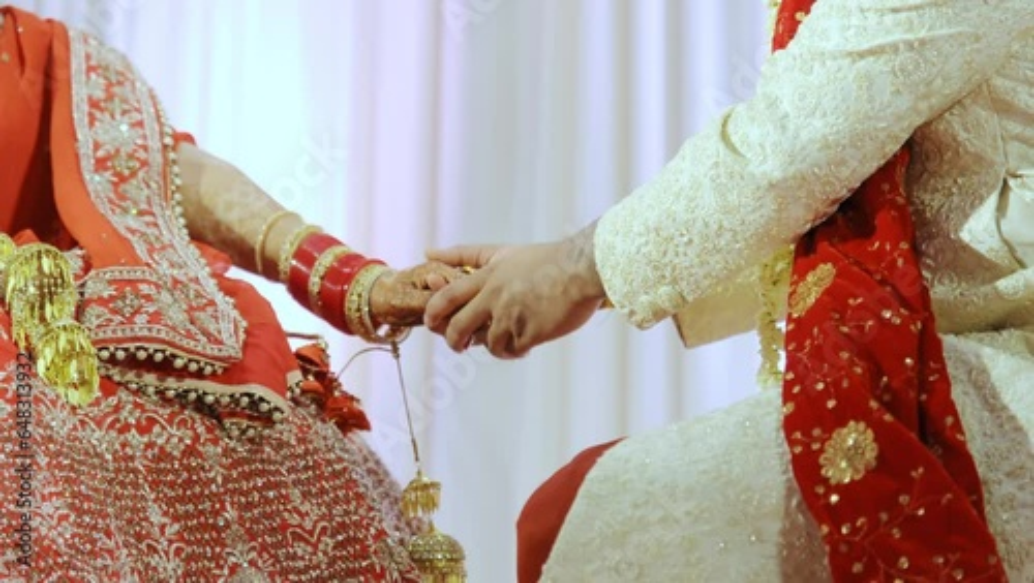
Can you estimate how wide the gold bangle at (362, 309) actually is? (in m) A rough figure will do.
approx. 0.07m

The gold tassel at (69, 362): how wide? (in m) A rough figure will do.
approx. 0.04m

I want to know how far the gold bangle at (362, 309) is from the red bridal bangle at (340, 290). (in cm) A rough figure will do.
approx. 3cm

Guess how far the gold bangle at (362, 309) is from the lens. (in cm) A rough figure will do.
approx. 243cm

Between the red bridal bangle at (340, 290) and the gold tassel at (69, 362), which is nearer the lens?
the gold tassel

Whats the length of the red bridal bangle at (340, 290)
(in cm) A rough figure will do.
approx. 6cm

